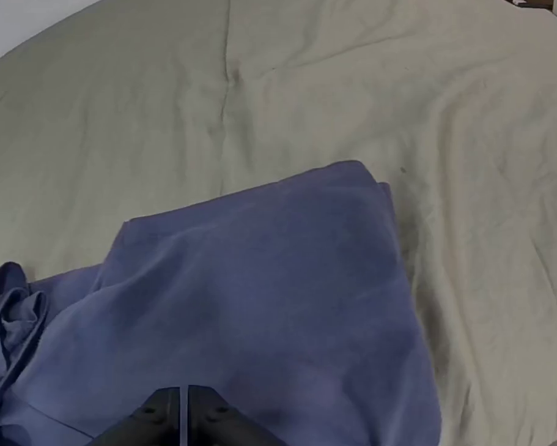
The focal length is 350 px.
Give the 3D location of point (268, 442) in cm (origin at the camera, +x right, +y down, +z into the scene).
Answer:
(0.0, 5.2, 7.2)

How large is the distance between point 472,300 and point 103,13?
0.91 m

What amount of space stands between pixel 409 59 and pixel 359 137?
0.14m

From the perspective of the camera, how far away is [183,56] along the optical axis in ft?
1.31

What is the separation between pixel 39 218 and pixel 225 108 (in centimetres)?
20.6

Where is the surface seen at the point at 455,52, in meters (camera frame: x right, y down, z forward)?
(0.204, -0.182, 0.330)

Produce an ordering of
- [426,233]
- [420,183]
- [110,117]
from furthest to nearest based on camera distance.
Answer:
[110,117] → [420,183] → [426,233]

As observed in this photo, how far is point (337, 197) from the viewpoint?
0.19m

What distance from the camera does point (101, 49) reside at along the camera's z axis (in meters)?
0.50

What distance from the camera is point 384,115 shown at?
278mm

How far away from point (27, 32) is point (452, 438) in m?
1.29

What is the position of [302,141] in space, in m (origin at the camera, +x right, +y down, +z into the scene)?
(0.021, -0.063, 0.270)

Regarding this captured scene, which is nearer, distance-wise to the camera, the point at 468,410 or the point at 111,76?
the point at 468,410

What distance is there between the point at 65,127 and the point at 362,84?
0.34 m

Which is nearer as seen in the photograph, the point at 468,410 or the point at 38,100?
the point at 468,410

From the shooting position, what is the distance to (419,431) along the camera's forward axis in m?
0.13

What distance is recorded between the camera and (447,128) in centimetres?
26.1

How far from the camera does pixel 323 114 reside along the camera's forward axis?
0.941ft

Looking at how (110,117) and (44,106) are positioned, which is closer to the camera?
(110,117)

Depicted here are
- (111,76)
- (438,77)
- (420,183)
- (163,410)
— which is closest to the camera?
(163,410)

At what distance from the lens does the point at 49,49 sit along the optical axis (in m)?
0.62

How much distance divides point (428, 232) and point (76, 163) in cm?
32.0

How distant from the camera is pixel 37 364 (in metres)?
0.17
